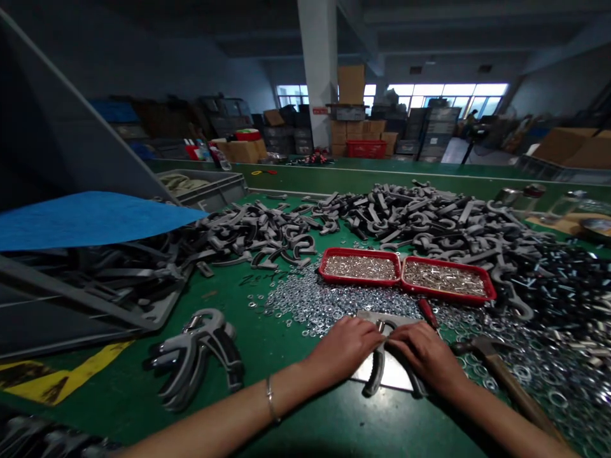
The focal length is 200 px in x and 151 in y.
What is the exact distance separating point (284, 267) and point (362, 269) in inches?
8.97

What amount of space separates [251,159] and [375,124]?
127.89 inches

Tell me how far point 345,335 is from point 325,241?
43.3 cm

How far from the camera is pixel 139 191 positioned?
603mm

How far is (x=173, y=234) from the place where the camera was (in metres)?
0.617

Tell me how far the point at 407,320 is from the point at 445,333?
8.5cm

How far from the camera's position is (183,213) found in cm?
58.7

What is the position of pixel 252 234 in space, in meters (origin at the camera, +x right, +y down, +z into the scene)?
(-0.159, 0.025, 0.692)

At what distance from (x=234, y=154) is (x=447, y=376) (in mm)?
1989

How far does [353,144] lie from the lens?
3.348 metres

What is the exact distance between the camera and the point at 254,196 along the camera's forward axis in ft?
3.806

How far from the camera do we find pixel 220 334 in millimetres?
354

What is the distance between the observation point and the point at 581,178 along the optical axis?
949mm

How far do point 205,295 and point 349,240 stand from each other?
18.03 inches

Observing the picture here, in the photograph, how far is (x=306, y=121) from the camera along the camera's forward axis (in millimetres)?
6994

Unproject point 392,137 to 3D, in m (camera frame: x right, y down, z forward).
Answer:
(1.749, -2.464, 3.809)

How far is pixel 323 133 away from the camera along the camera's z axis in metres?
4.317

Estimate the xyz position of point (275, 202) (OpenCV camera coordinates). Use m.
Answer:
(-0.135, -0.170, 1.052)
